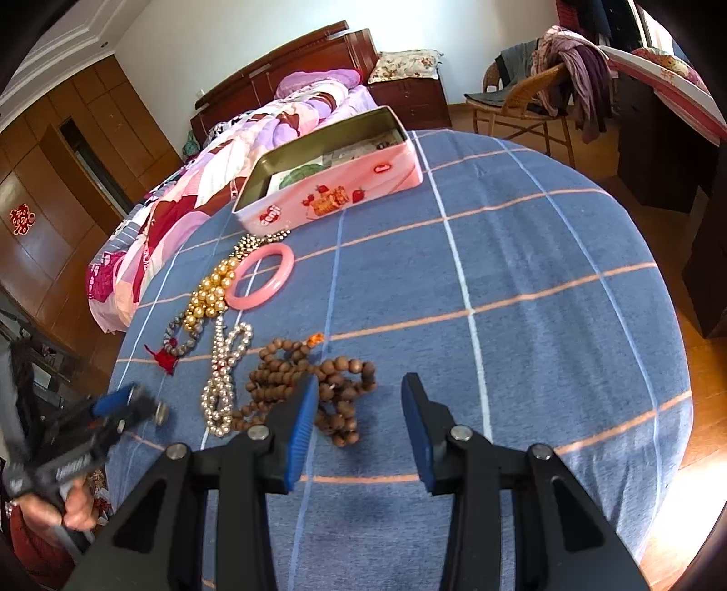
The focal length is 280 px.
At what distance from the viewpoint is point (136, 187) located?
86.85 inches

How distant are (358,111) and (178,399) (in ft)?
5.846

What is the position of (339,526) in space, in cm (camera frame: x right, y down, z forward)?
(-0.8, 10.6, 10.5)

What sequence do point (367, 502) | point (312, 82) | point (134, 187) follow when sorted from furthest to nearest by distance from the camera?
point (134, 187) → point (312, 82) → point (367, 502)

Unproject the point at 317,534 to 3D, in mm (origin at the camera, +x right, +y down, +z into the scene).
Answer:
(-19, 113, 105)

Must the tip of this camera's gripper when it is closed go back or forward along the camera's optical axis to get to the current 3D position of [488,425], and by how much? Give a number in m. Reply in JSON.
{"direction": "back", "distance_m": 0.019}

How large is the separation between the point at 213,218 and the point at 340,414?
38.6 cm

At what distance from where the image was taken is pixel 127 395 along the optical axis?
0.617 feet

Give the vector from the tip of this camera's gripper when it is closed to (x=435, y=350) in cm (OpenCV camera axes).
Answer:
(4.3, -1.4, 1.9)

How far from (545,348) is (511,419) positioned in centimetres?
4.2

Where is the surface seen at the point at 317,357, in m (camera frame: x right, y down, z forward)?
(-0.024, 0.030, 0.176)

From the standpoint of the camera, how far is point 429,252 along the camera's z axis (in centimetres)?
19.2

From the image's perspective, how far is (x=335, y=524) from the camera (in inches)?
4.20

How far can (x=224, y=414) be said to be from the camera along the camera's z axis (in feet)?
0.549

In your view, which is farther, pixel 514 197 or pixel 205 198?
pixel 205 198

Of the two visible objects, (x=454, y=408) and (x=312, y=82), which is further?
(x=312, y=82)

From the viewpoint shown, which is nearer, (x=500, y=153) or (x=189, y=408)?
(x=189, y=408)

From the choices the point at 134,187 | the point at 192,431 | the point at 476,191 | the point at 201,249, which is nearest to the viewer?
the point at 192,431

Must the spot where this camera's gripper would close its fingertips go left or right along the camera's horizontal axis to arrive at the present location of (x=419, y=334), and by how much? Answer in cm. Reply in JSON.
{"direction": "right", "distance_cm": 3.6}

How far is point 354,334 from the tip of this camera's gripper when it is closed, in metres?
0.052

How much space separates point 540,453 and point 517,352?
0.073 metres

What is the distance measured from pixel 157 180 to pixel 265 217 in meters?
3.486

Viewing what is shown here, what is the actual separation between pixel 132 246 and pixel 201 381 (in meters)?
1.070

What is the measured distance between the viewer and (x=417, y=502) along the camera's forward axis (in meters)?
0.102

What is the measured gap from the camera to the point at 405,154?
0.221 m

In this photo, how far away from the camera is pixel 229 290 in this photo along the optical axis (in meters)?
0.248

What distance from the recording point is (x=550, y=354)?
4.54 inches
